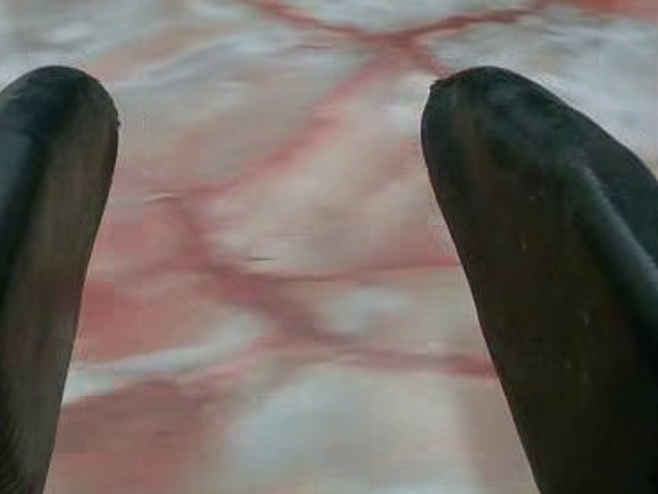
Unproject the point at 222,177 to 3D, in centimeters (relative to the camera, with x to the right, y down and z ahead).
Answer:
(-4.2, -2.7, 27.3)

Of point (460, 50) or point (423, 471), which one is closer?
point (423, 471)

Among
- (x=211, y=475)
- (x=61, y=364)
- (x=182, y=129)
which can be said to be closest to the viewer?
(x=61, y=364)

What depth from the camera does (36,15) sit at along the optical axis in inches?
15.63

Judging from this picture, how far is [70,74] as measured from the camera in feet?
0.29

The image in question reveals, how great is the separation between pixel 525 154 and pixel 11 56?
1.161 ft

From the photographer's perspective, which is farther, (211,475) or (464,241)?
(211,475)

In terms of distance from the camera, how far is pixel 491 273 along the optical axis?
8.5cm

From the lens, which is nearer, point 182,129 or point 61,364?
point 61,364

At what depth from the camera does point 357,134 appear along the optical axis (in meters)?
0.29

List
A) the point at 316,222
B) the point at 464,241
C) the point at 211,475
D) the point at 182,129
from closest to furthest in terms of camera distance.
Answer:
the point at 464,241, the point at 211,475, the point at 316,222, the point at 182,129

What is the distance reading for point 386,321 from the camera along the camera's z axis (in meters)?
0.22

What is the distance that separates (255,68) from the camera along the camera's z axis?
1.103 ft

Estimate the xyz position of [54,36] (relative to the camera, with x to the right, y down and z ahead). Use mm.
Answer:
(-153, -116, 373)

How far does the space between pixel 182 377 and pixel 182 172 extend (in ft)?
0.33

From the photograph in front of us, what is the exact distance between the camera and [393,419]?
0.635 ft

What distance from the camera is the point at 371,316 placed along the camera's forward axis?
0.723 ft

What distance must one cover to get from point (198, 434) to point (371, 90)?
184 millimetres

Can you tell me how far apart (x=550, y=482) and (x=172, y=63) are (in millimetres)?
308

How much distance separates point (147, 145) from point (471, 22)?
0.603 ft

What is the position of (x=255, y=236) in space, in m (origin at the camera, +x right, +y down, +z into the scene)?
(-0.026, -0.004, 0.247)

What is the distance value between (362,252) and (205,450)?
0.09m

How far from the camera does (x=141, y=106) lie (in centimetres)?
31.4
